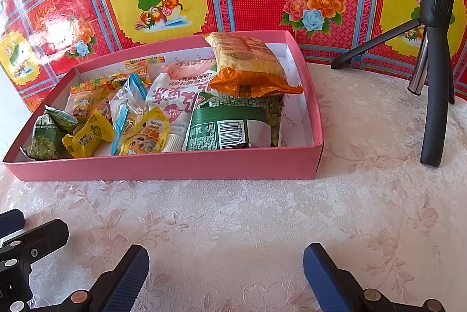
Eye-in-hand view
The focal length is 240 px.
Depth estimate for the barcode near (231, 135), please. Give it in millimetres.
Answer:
The barcode near (231, 135) has a depth from the camera of 129 millimetres.
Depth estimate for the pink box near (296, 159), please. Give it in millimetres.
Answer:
The pink box near (296, 159) has a depth from the camera of 127 millimetres.
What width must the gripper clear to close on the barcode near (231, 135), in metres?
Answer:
To grasp the barcode near (231, 135), the gripper must open about 0.015 metres.
